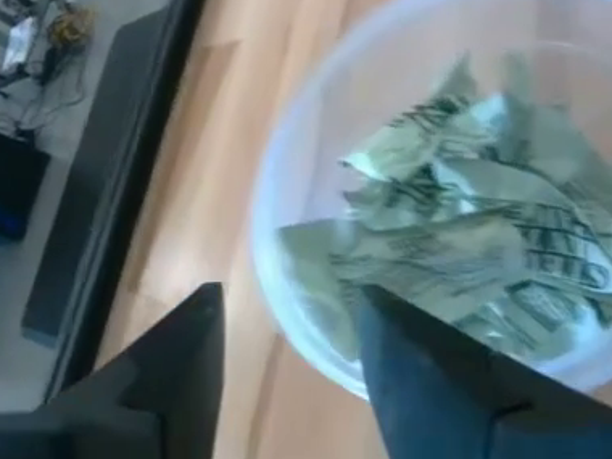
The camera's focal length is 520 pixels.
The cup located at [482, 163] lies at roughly 13 cm from the camera.
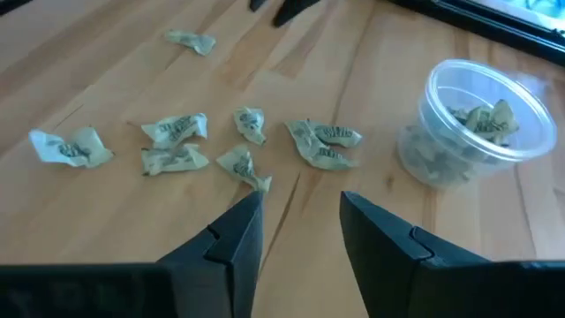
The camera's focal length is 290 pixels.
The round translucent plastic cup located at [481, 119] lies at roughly 22 cm from the camera.
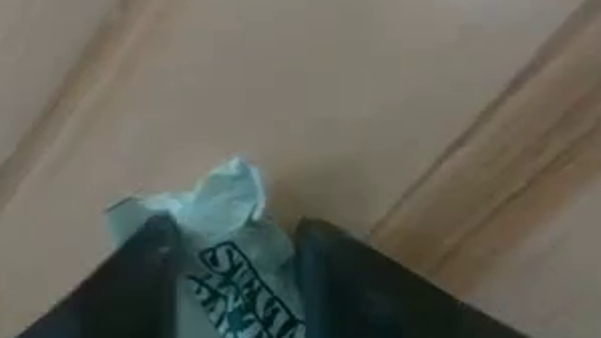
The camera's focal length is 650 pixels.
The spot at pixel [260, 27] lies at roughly 10 cm from the camera.
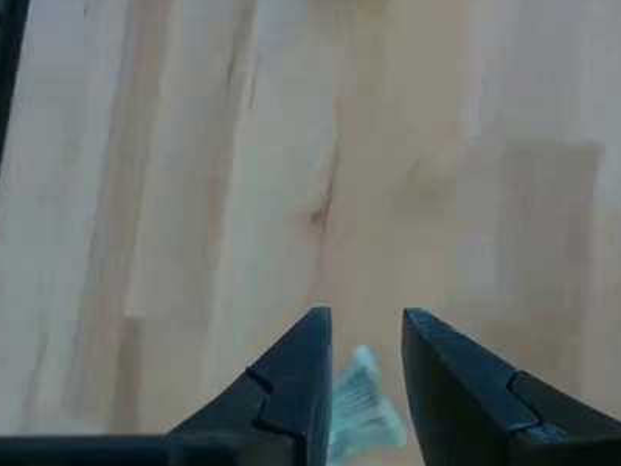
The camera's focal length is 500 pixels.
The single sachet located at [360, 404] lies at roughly 16 cm from the camera.
